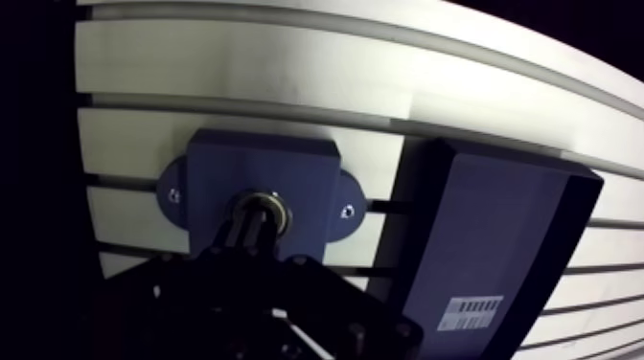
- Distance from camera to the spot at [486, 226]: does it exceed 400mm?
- No.
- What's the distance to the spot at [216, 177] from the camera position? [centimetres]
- Somewhere near 17.4cm.
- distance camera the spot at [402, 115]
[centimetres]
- Around 19.4cm.
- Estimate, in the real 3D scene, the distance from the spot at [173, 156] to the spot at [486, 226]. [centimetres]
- Approximately 19.9cm.
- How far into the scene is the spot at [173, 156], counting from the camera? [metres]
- I'd say 0.194m.
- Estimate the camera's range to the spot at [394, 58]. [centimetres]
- 18.0cm from the camera.
